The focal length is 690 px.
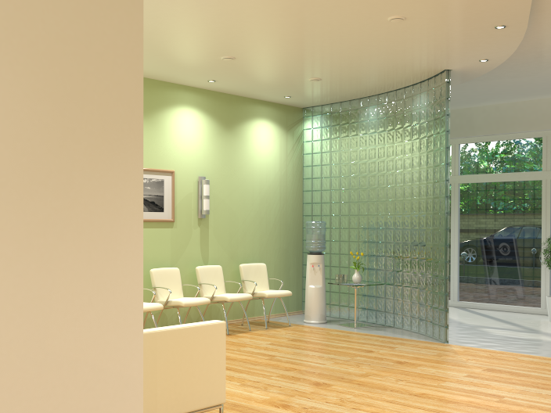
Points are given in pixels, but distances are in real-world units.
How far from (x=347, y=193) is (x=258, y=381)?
4816 mm

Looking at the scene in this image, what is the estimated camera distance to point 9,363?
3.40m

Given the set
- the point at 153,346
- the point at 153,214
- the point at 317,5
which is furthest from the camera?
the point at 153,214

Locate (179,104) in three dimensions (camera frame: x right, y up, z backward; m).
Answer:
(-1.30, 1.38, -9.48)

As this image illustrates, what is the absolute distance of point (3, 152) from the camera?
3.41m

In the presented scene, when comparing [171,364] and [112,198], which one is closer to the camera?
[112,198]

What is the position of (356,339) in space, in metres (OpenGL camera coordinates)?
(1.03, -1.69, -8.76)

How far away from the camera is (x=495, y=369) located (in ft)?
22.6

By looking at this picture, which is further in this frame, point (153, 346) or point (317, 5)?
point (317, 5)

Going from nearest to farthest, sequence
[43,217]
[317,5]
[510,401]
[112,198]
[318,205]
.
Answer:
[43,217] → [112,198] → [510,401] → [317,5] → [318,205]

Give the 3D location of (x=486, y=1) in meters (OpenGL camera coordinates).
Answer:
(1.79, 1.74, -5.95)

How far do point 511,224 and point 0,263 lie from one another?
9836 mm

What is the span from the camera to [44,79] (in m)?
3.57

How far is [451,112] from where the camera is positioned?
12331 millimetres

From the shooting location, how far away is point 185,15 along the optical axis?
252 inches

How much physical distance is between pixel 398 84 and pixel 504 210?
3615 millimetres

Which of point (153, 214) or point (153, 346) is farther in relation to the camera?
point (153, 214)

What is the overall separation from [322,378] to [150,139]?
4.17m

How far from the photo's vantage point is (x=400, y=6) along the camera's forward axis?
6111 mm

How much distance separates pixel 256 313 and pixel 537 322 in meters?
4.22

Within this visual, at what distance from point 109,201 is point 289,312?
7.48 metres

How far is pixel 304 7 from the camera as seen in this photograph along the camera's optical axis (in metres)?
6.15

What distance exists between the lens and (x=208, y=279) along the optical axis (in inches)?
375
